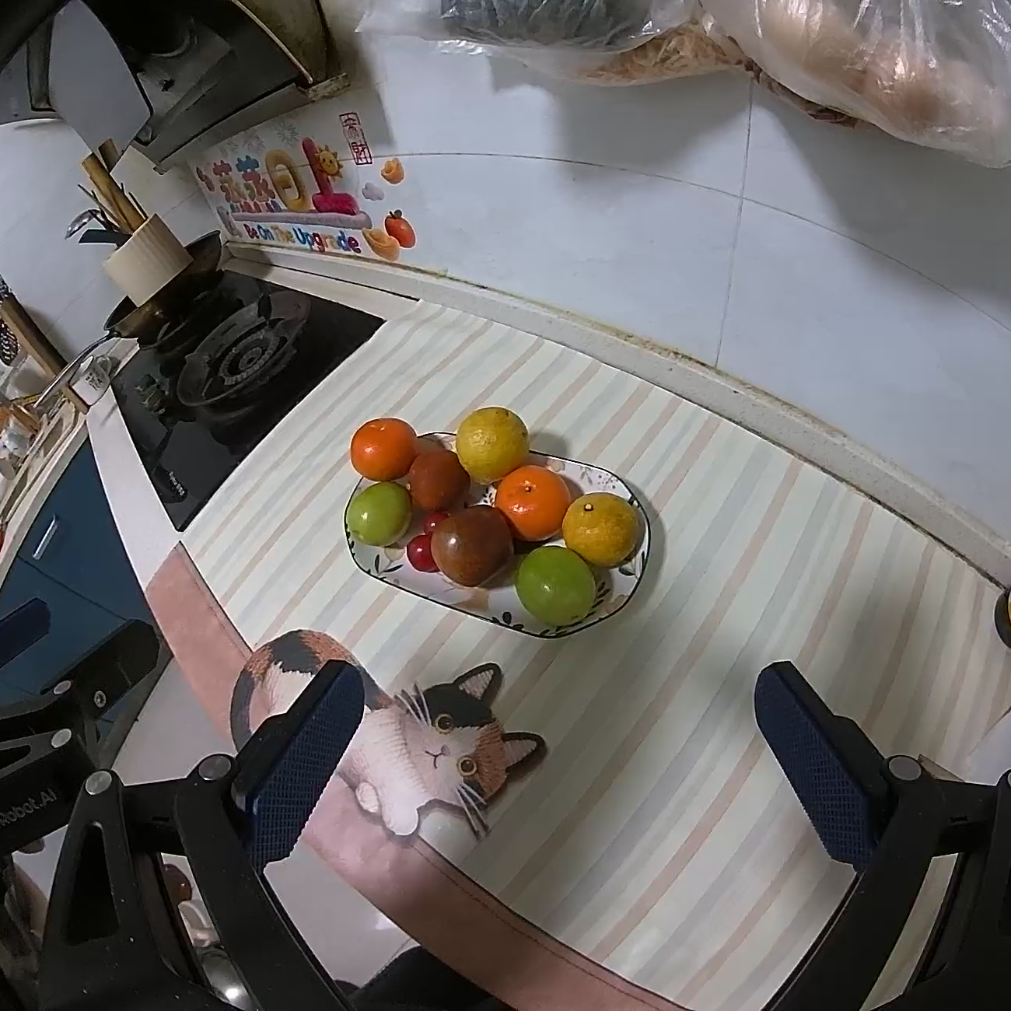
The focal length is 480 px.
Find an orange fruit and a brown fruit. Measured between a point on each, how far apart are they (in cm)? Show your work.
Orange fruit: pixel (532, 496), depth: about 37.6 cm
Brown fruit: pixel (472, 545), depth: about 35.0 cm
Difference in the image plane: about 5.7 cm
Depth difference = 37.6 - 35.0 = 2.6 cm
Distance = sqrt(difference in the image plane^2 + depth difference^2) = sqrt(5.7^2 + 2.6^2) = 6.3 cm
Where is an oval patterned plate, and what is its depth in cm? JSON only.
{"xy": [493, 602], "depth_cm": 38.0}
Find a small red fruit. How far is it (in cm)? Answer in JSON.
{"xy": [420, 545], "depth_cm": 38.9}
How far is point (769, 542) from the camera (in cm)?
39.6
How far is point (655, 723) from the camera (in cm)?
33.7
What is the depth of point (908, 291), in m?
0.24
